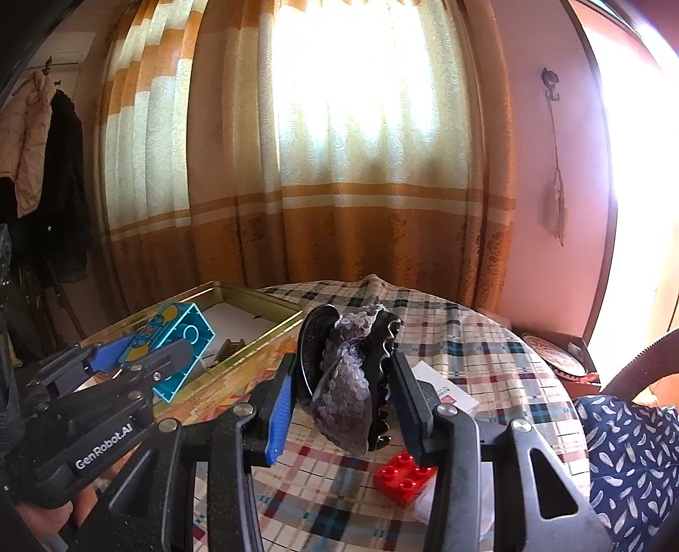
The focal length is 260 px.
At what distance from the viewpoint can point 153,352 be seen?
11.6cm

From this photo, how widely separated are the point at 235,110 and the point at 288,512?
939 mm

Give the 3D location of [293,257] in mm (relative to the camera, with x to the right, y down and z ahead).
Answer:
(-145, -103, 750)

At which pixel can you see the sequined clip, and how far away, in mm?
(346, 382), 100 mm

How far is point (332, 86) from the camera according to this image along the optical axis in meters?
0.55

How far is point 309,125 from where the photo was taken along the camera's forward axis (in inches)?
24.41

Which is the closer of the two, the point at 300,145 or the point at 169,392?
the point at 169,392

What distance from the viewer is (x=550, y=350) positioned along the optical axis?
58.1 centimetres

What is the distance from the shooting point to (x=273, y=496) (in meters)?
0.14

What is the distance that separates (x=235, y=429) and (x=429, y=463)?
2.31 inches

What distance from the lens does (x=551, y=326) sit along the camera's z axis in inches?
27.89

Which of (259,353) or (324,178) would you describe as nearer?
(259,353)

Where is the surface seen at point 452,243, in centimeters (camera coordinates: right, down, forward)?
(28.1, -12.5, 61.9)

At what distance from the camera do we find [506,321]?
2.073 feet

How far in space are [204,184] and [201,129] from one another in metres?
0.18

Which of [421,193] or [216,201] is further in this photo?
[216,201]

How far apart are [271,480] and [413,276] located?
2.087 ft

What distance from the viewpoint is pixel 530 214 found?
61.2 cm
